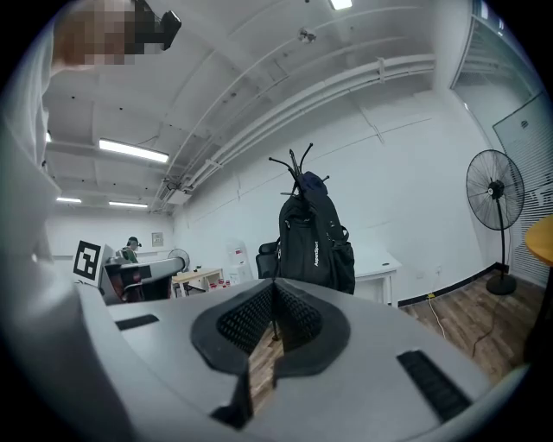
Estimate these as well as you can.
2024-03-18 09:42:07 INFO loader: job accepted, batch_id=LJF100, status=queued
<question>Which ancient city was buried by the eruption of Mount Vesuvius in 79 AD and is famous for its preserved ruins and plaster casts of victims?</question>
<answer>Pompeii</answer>
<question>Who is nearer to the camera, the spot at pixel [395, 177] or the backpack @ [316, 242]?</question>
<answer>backpack @ [316, 242]</answer>
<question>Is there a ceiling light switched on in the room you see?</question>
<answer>Yes, there are lit ceiling lights in the room.</answer>
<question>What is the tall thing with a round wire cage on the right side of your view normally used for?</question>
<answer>It is a standing fan, normally used to move air and cool people or a room.</answer>
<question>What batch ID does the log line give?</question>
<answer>The batch ID in the log line is LJF100.</answer>
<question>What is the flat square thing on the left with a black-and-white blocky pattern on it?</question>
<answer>It is a printed square marker, like the ones cameras use for tracking.</answer>
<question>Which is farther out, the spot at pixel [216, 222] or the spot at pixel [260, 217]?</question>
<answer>spot at pixel [216, 222]</answer>
